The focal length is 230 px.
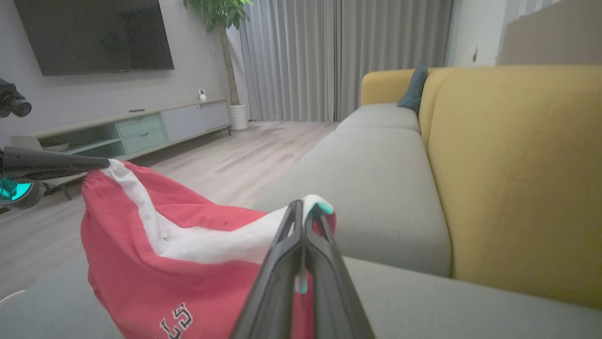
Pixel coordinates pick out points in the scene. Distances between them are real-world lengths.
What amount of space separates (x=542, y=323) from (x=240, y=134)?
3342 mm

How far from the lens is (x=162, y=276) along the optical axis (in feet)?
0.539

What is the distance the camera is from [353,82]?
3409 mm

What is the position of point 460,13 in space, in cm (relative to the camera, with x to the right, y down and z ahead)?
(160.1, -175.4, 223.7)

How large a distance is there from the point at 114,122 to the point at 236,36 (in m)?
2.530

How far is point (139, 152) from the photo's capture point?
2096 mm

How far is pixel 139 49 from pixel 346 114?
2699mm

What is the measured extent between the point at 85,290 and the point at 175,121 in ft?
7.809

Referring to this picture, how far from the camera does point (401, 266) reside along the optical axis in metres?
0.530

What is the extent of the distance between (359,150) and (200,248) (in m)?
0.950

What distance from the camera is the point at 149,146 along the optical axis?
2.193 meters

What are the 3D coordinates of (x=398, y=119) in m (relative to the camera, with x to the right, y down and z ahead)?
(0.698, -0.498, 1.666)

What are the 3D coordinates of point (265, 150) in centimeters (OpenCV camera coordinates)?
(-37.6, -40.2, 246.3)

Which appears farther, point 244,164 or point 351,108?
point 351,108

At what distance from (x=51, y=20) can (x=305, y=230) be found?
2.718 m

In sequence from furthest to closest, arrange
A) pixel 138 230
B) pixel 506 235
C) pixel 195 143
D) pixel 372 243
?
1. pixel 195 143
2. pixel 372 243
3. pixel 506 235
4. pixel 138 230

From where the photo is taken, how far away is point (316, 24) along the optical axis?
3257 millimetres

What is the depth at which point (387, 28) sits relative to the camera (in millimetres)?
2995

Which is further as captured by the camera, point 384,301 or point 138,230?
point 384,301

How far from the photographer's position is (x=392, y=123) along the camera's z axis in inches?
60.01

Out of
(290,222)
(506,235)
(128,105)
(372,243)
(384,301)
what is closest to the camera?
(290,222)

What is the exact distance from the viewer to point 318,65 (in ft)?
11.387

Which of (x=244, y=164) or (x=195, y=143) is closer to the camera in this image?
(x=244, y=164)
